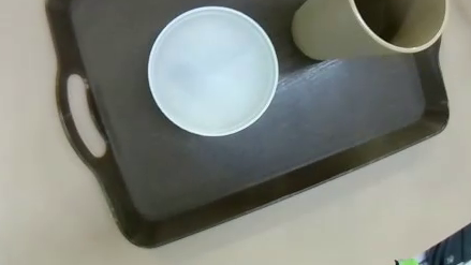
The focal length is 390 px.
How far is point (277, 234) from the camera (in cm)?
43.9
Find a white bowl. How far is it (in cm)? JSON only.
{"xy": [212, 65], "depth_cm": 37.2}
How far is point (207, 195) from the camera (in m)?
0.40
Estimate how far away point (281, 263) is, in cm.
44.4
